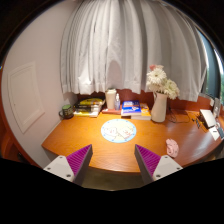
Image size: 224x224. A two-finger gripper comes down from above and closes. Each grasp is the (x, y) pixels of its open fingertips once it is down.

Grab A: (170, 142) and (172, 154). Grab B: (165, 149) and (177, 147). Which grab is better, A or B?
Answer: B

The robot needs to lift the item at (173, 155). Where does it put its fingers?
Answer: [[165, 149], [178, 153]]

